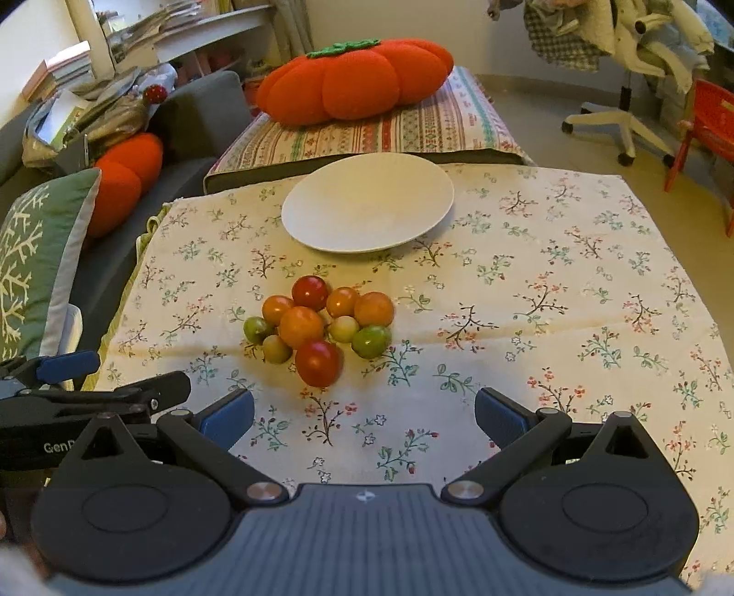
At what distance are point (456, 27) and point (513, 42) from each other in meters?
0.332

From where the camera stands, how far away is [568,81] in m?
1.377

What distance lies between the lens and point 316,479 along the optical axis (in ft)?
0.805

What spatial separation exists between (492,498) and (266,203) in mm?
510

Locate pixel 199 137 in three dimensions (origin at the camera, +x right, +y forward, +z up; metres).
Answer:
(-0.361, 0.613, 0.379)

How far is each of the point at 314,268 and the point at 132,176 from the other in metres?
0.415

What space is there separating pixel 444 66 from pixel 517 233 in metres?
0.326

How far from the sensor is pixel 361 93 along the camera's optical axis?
43.7 centimetres

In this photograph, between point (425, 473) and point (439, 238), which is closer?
point (425, 473)

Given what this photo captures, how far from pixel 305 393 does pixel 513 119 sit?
1.553 m

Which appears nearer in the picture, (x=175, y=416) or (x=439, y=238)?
(x=175, y=416)

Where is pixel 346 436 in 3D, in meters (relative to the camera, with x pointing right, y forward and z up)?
(-0.015, 0.265, -0.102)

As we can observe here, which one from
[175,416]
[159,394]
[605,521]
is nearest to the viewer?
[605,521]

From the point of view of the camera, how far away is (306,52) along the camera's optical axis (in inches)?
59.45

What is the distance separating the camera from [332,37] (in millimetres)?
1519

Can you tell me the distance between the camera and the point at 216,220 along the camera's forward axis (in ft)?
1.593

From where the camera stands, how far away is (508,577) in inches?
1.36

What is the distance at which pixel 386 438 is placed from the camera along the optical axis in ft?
0.847

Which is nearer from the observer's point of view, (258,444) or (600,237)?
(258,444)

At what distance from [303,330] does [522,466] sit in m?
0.258

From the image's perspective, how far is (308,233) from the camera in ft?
1.255

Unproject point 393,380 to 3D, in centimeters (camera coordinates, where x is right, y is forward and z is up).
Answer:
(2.4, 28.7, -5.9)

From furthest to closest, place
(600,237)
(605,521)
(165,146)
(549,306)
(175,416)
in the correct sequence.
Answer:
(165,146) → (600,237) → (549,306) → (175,416) → (605,521)
